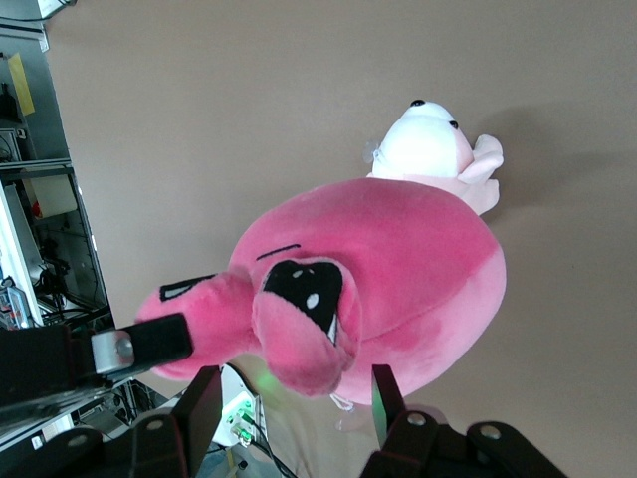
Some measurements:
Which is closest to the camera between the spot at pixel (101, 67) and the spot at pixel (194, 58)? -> the spot at pixel (194, 58)
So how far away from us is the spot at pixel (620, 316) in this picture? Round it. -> 45 centimetres
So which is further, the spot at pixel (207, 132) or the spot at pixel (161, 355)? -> the spot at pixel (207, 132)
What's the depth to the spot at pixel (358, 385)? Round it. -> 17 centimetres
